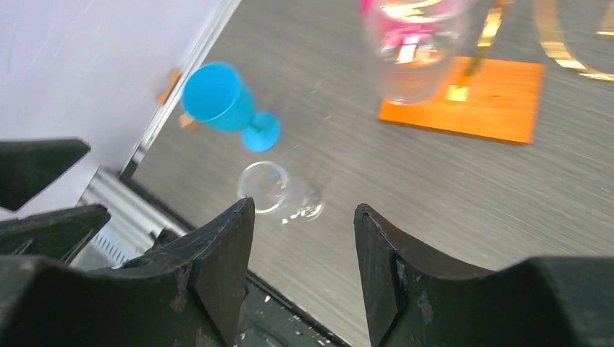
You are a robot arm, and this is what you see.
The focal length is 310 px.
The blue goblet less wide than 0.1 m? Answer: yep
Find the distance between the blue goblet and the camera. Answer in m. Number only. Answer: 0.462
